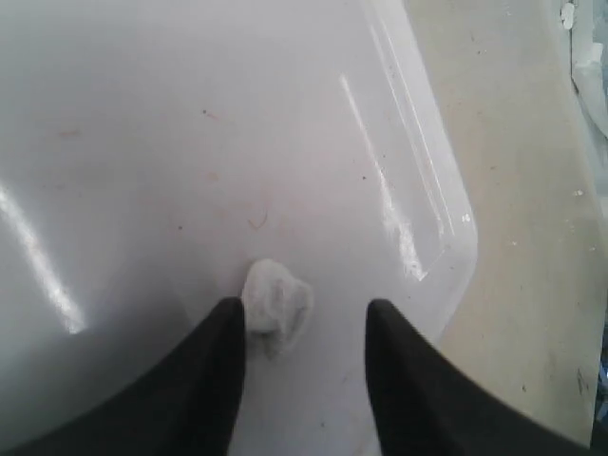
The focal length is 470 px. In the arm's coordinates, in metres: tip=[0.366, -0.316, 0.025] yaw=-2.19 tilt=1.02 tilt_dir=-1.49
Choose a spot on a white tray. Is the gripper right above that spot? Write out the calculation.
White tray: pixel (188, 140)
Spot straight below the gripper: (234, 329)
Offset right in the picture ≈ -0.020 m
Offset up in the picture ≈ 0.053 m
Picture right, in the arm's axes = (cos(yaw), sin(yaw)) = (cos(-2.19), sin(-2.19)) = (-0.580, -0.814)
Picture up, in the arm's axes = (-sin(yaw), cos(yaw)) = (0.814, -0.580)
Move = offset right × picture right + offset up × picture up = -0.020 × (-0.580, -0.814) + 0.053 × (0.814, -0.580) = (0.055, -0.014) m
Goal = tip + move = (0.366, -0.316) + (0.055, -0.014) = (0.421, -0.330) m
Distance to move = √(0.055² + (-0.014)²) = 0.057 m
Lined up (within 0.02 m)? 0.057 ≥ 0.02, so no
